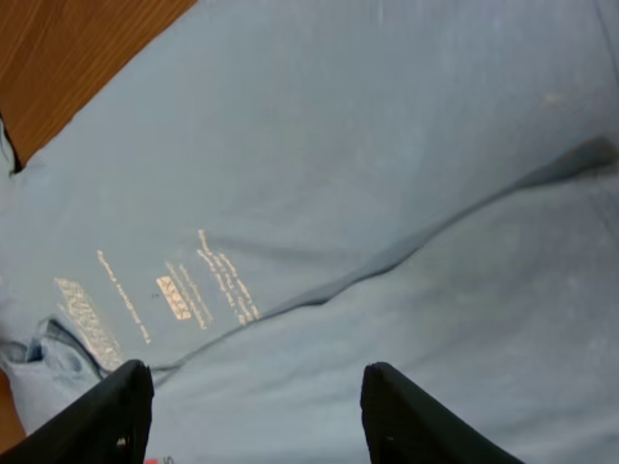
the grey garment @ (312, 124) depth value = 9.8in
the grey garment @ (312, 124) sideways correction = Right 1.3in
the grey garment @ (312, 124) up/down offset (gripper frame) = Up 1.0in
